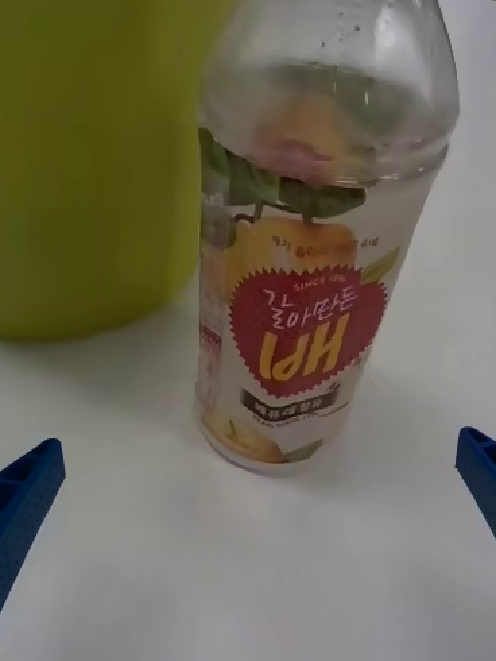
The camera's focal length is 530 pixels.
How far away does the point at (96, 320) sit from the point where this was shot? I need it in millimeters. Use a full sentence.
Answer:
The range from the camera to the point at (96, 320) is 256 millimeters.
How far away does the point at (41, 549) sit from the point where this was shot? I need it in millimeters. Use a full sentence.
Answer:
The range from the camera to the point at (41, 549) is 195 millimeters.
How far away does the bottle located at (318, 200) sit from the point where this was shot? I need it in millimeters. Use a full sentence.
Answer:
The range from the camera to the bottle located at (318, 200) is 121 millimeters.
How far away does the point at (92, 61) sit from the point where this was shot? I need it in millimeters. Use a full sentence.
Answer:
The range from the camera to the point at (92, 61) is 161 millimeters.
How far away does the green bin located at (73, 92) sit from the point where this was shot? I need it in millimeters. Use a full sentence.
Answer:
The range from the camera to the green bin located at (73, 92) is 166 millimeters.
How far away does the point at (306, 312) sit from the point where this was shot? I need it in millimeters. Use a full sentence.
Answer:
The range from the camera to the point at (306, 312) is 149 millimeters.
